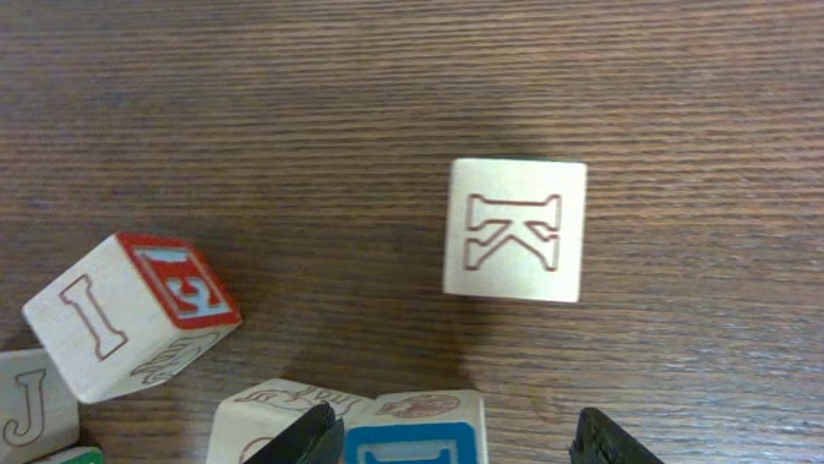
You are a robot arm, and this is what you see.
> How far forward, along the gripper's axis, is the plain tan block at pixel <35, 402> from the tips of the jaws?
30 millimeters
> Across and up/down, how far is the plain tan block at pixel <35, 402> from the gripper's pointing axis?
left 118 millimeters; down 20 millimeters
